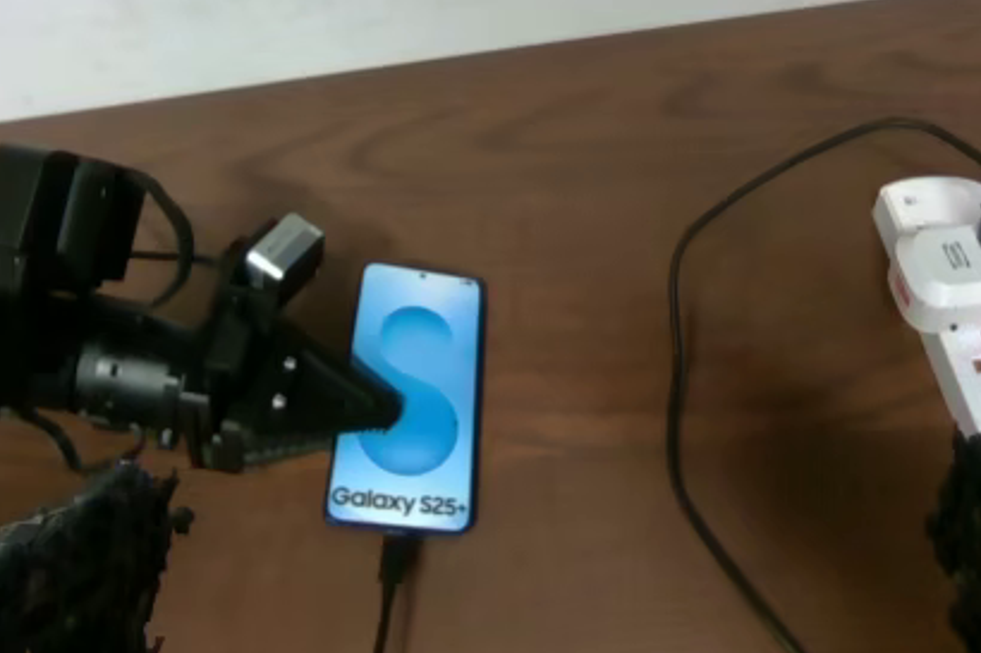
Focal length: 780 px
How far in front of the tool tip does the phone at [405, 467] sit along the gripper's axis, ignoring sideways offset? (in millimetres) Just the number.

246

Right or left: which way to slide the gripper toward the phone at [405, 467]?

left

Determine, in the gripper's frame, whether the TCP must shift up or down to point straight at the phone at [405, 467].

down

